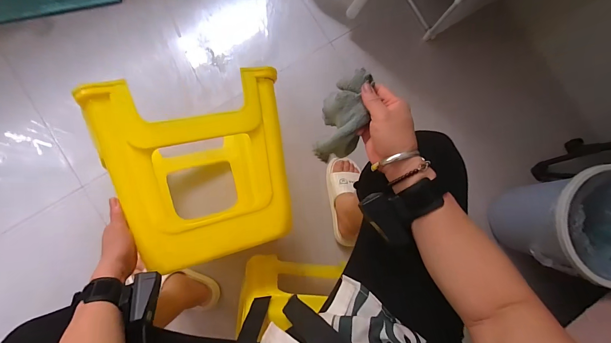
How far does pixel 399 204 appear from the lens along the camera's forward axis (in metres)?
0.356

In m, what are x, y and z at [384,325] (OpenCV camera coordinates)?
(0.096, 0.186, 0.358)

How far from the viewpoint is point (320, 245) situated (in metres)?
0.739

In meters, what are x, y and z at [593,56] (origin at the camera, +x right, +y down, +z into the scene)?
(0.748, -0.300, 0.773)

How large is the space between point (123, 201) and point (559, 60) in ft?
3.810

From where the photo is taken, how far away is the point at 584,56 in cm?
79.5

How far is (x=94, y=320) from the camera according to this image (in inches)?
14.09

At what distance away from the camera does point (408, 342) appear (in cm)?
34.3

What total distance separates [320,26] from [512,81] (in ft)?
2.312

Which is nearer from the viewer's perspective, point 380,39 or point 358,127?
point 358,127

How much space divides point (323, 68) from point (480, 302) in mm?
657

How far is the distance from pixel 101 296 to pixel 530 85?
1249 millimetres

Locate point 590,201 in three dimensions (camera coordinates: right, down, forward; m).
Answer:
(0.653, 0.068, 0.682)

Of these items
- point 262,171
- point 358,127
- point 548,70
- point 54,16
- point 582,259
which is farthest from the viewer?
point 548,70

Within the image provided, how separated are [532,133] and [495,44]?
33.2 centimetres

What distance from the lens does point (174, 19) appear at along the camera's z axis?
2.793 ft

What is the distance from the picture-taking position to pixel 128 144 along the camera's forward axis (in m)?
0.454

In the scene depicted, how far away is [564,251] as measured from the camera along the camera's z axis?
1.944ft

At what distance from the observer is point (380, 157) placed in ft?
1.185

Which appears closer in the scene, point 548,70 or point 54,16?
point 54,16

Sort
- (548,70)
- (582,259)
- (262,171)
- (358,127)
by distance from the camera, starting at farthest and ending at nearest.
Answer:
(548,70) > (582,259) > (262,171) > (358,127)

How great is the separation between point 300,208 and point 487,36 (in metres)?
0.878

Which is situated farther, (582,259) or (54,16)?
(54,16)
